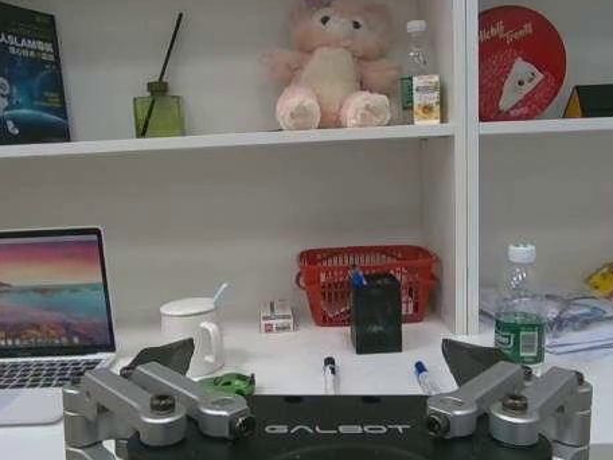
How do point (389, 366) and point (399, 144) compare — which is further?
point (399, 144)

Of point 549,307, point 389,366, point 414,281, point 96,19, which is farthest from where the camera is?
point 96,19

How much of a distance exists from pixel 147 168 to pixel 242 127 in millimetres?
212

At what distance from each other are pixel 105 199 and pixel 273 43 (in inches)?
18.26

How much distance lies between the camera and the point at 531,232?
3.602ft

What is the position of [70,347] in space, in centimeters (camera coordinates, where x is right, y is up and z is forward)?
(-37.2, -18.6, 81.8)

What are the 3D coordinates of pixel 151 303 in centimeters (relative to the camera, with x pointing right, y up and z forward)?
(-32.7, -15.5, 110.0)

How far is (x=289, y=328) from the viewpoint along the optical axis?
92.7 centimetres

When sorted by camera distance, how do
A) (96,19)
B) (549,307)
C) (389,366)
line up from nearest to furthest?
(389,366)
(549,307)
(96,19)

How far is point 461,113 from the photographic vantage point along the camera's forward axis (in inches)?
32.50

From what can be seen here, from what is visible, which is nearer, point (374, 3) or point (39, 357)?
point (39, 357)

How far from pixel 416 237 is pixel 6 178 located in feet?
2.798

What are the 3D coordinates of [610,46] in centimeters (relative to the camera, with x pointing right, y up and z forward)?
(60.3, 36.4, 104.7)

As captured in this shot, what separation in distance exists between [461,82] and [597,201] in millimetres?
480

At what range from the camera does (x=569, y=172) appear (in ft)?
3.545

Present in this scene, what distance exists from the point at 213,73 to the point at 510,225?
679mm

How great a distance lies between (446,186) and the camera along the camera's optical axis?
2.926 ft

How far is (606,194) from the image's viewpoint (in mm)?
1089

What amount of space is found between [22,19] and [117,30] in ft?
0.553

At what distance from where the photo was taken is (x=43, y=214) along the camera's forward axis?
1072 millimetres

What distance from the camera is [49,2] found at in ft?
3.307

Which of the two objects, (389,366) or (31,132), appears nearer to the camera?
(389,366)

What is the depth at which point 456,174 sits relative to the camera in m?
0.839
